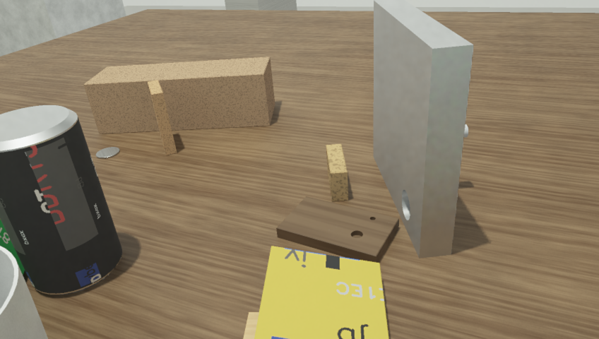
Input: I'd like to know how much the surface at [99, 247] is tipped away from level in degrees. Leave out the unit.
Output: 90
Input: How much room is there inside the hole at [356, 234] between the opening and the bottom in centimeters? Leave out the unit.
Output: 0.4
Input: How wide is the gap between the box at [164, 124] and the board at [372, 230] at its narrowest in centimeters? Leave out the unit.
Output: 18.6
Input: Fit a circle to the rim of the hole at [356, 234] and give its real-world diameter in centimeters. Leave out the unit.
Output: 0.9
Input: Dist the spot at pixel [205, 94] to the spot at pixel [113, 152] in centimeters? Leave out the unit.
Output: 12.3
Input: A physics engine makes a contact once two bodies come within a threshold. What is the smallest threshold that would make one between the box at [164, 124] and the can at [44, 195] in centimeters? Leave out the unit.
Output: 14.9
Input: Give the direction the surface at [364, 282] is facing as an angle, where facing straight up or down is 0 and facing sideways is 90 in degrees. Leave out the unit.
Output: 13
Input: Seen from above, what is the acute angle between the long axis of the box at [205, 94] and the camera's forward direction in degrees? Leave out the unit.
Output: 84
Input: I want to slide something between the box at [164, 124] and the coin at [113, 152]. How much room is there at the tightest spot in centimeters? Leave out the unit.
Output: 4.8
